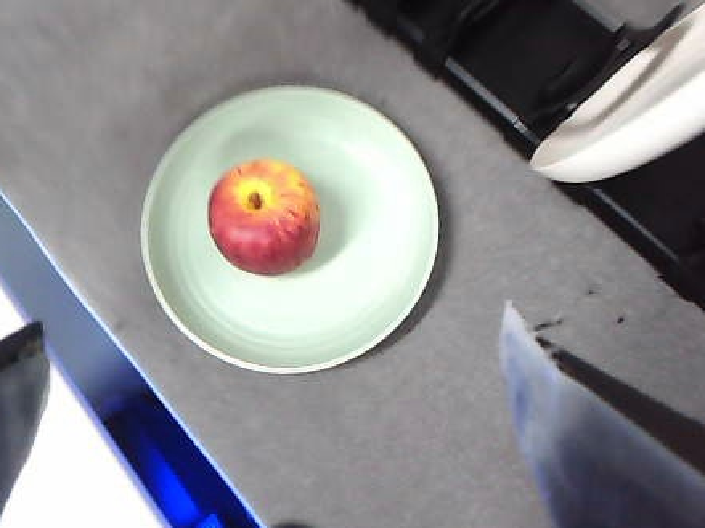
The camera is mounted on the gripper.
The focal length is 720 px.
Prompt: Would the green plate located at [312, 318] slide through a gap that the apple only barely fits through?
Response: no

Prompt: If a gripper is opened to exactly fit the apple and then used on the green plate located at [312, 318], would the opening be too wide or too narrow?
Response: too narrow

